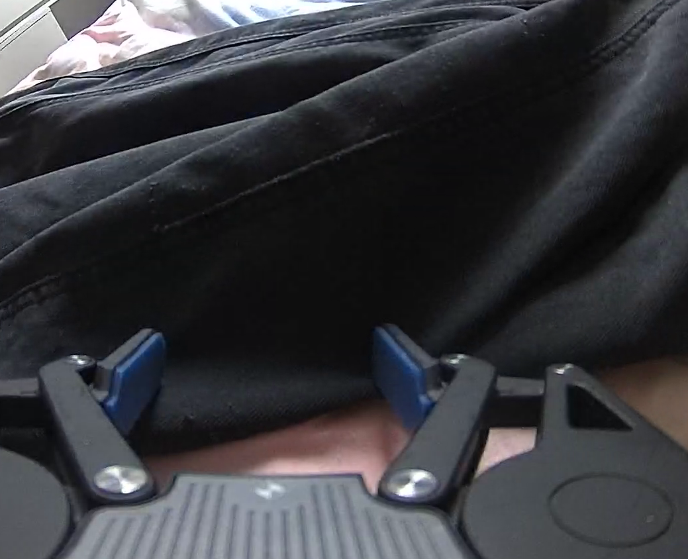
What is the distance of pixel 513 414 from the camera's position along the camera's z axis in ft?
0.283

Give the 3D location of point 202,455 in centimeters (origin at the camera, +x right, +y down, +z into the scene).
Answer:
(-3.8, 5.0, 12.9)

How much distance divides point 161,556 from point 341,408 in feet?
0.295

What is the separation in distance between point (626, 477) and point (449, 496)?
2.8 centimetres

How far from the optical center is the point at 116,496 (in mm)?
55

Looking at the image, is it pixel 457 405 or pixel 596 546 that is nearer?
pixel 596 546

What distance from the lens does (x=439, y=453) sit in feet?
0.229

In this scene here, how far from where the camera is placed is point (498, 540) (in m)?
0.053

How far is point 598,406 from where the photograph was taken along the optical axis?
0.081 metres

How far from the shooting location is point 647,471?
6.1 centimetres

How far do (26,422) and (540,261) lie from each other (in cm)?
13.5

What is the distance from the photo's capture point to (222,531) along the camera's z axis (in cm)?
5.3

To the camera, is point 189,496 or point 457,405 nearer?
point 189,496

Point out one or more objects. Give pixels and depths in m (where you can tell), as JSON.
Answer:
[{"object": "white dresser", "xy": [12, 12], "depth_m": 0.946}, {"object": "black garment", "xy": [310, 165]}]

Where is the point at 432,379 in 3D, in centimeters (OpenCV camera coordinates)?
(1.8, 2.0, 9.8)

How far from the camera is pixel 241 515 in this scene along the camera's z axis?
0.056 metres
